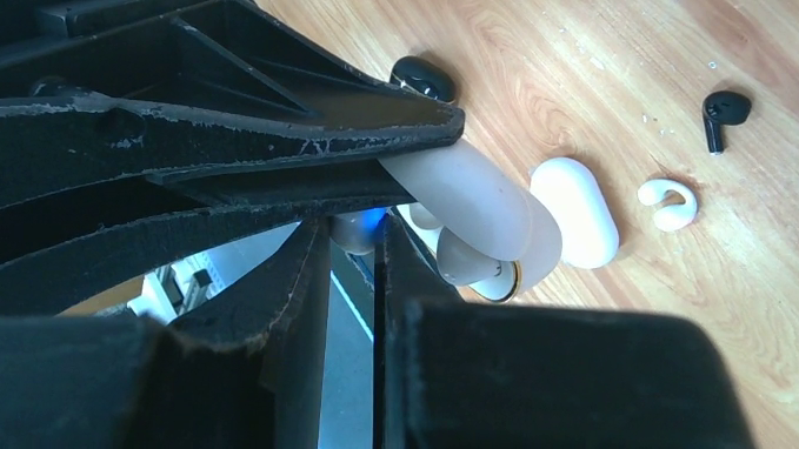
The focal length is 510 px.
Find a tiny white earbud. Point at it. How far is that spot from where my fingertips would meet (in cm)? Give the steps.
Where the fingertips would meet: at (346, 225), depth ≈ 14.9 cm
Tiny white earbud: at (671, 219), depth ≈ 25.5 cm
Forward = object depth - fingertip depth = 25.5 - 14.9 = 10.6 cm
Right of the fingertips ≈ 16.1 cm
Down from the fingertips ≈ 1.0 cm
Straight-line distance = √(forward² + right² + down²) = √(10.6² + 16.1² + 1.0²) = 19.3 cm
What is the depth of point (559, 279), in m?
0.34
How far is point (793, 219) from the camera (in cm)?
22.7
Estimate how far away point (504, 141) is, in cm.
33.4
